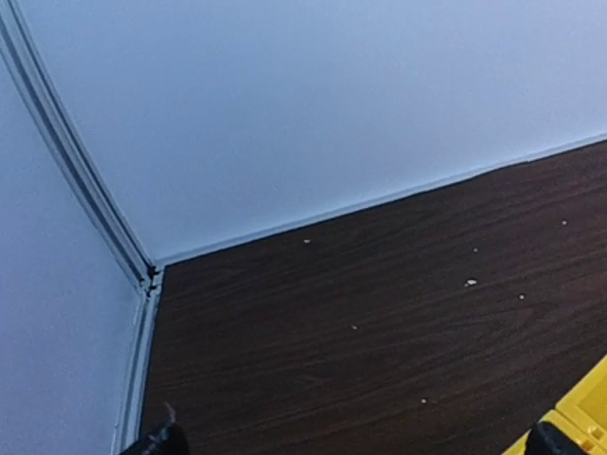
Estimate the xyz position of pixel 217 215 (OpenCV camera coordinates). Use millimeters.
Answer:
(-116, -16, 626)

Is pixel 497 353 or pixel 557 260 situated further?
pixel 557 260

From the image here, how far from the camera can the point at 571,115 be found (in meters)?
0.572

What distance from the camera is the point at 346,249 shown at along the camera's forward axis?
54.9 centimetres

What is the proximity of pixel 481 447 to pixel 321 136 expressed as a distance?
0.398 m

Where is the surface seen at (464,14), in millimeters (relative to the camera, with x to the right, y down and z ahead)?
(187, -252, 489)

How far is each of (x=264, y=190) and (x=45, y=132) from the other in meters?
0.291

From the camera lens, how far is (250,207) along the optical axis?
62.1 centimetres

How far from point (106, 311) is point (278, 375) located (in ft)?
0.809

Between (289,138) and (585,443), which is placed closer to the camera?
(585,443)

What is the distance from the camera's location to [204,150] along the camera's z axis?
22.41 inches

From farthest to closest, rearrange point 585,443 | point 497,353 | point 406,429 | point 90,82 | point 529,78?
point 529,78, point 90,82, point 497,353, point 406,429, point 585,443

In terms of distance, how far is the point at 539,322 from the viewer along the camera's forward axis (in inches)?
15.15

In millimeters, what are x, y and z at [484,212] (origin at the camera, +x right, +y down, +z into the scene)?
(214, -17, 526)

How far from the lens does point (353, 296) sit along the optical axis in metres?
0.485

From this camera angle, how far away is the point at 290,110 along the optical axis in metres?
0.548

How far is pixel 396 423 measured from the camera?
0.357 metres

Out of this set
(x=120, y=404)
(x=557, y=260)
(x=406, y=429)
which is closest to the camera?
(x=406, y=429)

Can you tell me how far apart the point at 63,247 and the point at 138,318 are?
13.9cm

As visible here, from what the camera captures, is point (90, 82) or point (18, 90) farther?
point (90, 82)

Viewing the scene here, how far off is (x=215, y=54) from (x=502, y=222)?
380 millimetres

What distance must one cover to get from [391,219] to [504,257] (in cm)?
15.4

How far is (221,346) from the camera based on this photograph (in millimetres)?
483
